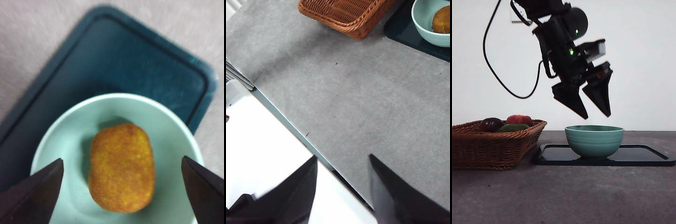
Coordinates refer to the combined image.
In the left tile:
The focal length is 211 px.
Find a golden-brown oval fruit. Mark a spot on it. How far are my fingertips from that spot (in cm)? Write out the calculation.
Where the fingertips would meet: at (125, 162), depth: about 12.3 cm
Golden-brown oval fruit: at (121, 167), depth: about 16.0 cm
Forward = object depth - fingertip depth = 16.0 - 12.3 = 3.7 cm
Right of the fingertips: about -0.2 cm
Down from the fingertips: about 1.2 cm
Distance = sqrt(forward^2 + right^2 + down^2) = sqrt(3.7^2 + (-0.2)^2 + 1.2^2) = 3.9 cm
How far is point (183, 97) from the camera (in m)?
0.23
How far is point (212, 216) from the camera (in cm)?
8.8
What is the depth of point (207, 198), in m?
0.09
